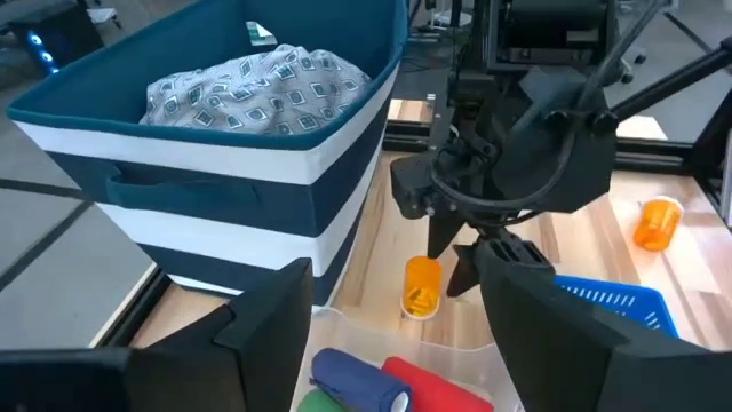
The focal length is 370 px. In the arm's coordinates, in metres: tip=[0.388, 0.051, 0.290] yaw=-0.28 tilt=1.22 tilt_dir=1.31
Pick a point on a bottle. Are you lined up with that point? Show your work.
Bottle: at (421, 286)
Where the gripper would land if it went straight down: below the image
Error right in the image ≈ 0.033 m
Error up in the image ≈ 0.183 m
Image right, in the arm's axes = (cos(yaw), sin(yaw)) = (cos(-0.28), sin(-0.28)) = (0.961, -0.276)
Image up, in the arm's axes = (-sin(yaw), cos(yaw)) = (0.276, 0.961)
Move = error right × image right + error up × image up = 0.033 × (0.961, -0.276) + 0.183 × (0.276, 0.961) = (0.082, 0.167) m
New position = tip + move = (0.388, 0.051) + (0.082, 0.167) = (0.470, 0.218) m
Distance to move = √(0.082² + 0.167²) = 0.186 m
Lined up (within 0.02 m)? 0.186 ≥ 0.02, so no
